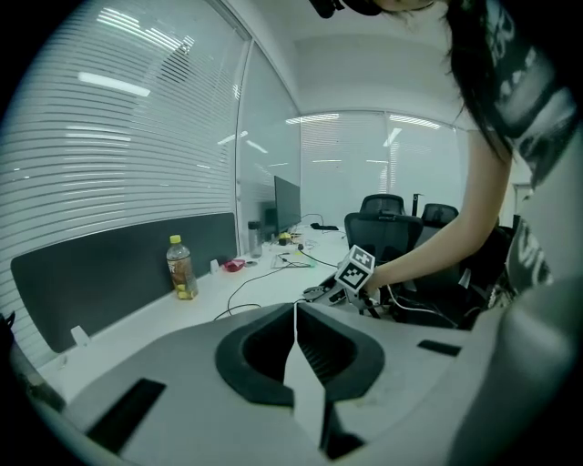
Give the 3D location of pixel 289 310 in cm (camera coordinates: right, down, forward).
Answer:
(-0.3, 5.6, 9.2)

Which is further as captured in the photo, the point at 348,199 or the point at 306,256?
the point at 348,199

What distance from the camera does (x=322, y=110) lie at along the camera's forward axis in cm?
151.0

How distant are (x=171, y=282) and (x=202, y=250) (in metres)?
0.169

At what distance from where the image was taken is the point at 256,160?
0.841 metres

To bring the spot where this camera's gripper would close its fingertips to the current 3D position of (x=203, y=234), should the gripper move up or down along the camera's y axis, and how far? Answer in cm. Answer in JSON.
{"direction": "up", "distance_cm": 5.1}

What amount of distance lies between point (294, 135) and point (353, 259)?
5.829 feet

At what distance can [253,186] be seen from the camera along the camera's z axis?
84.7 centimetres

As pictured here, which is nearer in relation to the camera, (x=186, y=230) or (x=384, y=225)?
(x=186, y=230)

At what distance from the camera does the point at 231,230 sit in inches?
25.49

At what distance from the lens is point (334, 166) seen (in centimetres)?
165.0

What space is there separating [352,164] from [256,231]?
1.560 meters

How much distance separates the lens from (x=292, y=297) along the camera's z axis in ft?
1.377

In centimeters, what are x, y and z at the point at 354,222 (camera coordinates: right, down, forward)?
(41.8, -7.6, 88.3)

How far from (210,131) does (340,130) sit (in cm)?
171.2

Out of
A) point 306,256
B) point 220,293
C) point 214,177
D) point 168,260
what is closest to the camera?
point 168,260

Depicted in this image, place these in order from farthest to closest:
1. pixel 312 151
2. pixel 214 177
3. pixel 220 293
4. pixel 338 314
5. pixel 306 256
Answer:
pixel 312 151 > pixel 306 256 > pixel 214 177 > pixel 220 293 > pixel 338 314

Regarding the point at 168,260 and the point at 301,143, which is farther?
the point at 301,143

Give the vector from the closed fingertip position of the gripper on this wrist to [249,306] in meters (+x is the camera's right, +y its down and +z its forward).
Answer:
(-0.137, 0.161, 0.258)

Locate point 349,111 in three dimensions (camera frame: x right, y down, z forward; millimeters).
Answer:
(764, -1666, 1424)

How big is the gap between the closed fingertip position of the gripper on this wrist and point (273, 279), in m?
0.438

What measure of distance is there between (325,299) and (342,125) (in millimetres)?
2083

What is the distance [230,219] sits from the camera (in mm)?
636

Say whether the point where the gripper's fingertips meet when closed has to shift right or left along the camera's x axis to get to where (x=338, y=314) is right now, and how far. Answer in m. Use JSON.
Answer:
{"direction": "right", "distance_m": 0.023}

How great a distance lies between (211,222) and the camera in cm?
52.9

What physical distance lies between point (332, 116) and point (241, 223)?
1.909 m

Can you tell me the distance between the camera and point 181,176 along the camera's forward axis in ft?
1.333
